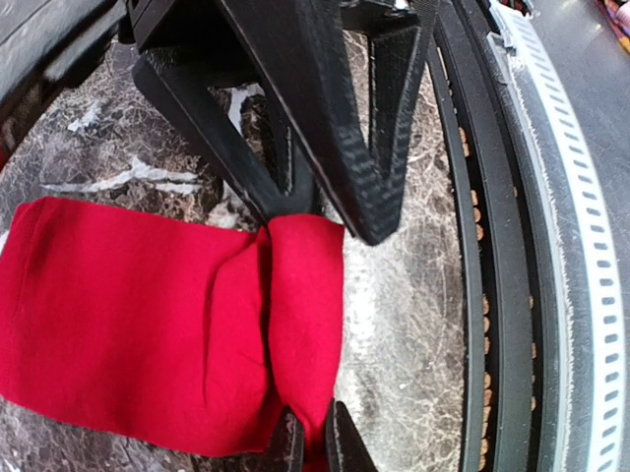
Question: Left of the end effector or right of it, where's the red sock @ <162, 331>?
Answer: left

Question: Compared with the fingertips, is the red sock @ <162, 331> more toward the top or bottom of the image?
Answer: top

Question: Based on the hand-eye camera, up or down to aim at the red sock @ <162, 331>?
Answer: up

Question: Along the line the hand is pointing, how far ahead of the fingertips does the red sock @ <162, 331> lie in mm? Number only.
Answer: 20

